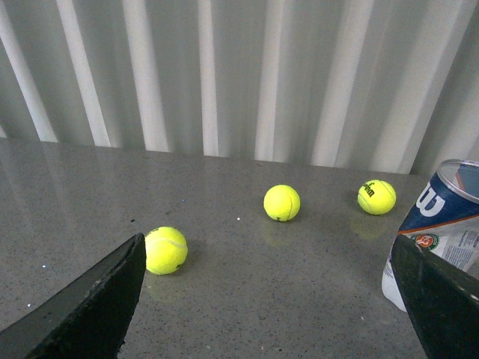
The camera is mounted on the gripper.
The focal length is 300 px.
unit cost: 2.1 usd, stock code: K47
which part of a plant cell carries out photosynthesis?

the chloroplast

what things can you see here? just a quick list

three tennis balls, a can, a curtain, gripper fingers

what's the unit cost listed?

the unit cost is 2.1 usd.

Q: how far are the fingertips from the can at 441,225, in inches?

Approximately 12.0 inches

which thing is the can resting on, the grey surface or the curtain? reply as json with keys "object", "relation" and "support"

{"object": "can", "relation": "on", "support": "grey surface"}

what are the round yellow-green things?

tennis balls

